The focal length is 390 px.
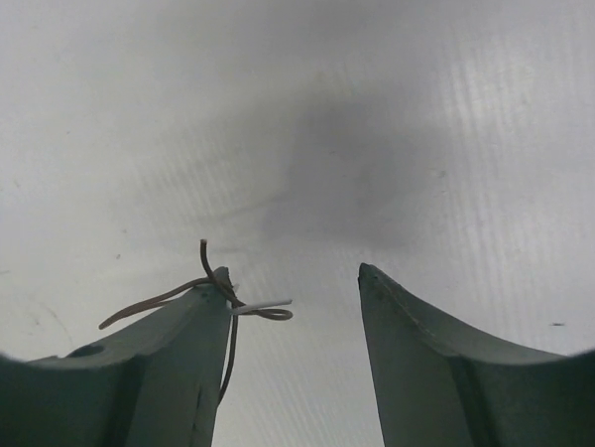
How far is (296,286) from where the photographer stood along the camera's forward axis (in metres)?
0.186

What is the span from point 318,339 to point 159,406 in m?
0.128

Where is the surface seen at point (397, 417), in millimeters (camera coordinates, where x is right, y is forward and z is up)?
(26, 98, -50)

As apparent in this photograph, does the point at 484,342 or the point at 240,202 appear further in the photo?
the point at 240,202

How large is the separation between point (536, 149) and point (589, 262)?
0.051 meters

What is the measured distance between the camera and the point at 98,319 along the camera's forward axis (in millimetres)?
225

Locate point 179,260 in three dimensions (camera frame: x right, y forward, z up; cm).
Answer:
(-6.0, 19.7, -1.9)

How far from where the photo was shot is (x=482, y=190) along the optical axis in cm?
15.1

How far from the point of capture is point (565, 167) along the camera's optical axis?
5.57 inches

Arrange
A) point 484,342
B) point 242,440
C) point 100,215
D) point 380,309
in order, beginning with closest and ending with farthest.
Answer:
1. point 484,342
2. point 380,309
3. point 100,215
4. point 242,440

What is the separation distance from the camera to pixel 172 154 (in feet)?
0.584

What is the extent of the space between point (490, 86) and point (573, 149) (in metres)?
0.038

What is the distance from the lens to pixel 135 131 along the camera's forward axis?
0.178 m

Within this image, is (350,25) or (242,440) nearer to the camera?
(350,25)

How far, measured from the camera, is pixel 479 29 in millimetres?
134

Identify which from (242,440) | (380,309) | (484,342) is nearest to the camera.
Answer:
(484,342)

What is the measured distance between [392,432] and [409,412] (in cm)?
2.0

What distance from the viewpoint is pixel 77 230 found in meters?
0.206

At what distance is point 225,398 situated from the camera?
22.2 centimetres

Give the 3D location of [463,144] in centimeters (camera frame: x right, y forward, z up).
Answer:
(6.3, 14.7, 3.0)

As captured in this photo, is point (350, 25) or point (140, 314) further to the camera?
point (140, 314)

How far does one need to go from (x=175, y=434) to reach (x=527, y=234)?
0.143 metres

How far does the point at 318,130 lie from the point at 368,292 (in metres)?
0.068
